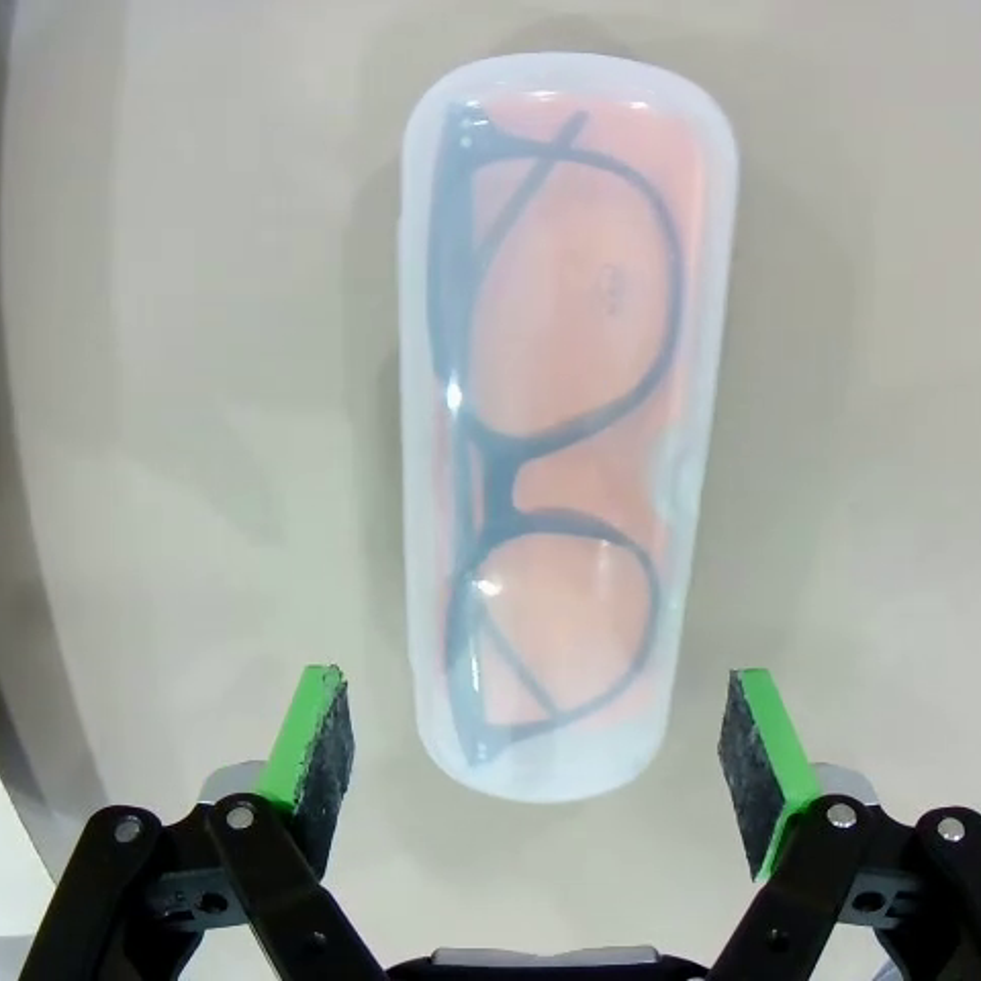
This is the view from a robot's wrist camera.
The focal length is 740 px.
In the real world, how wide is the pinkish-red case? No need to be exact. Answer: Approximately 7 centimetres
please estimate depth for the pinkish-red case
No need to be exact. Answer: Approximately 15 centimetres
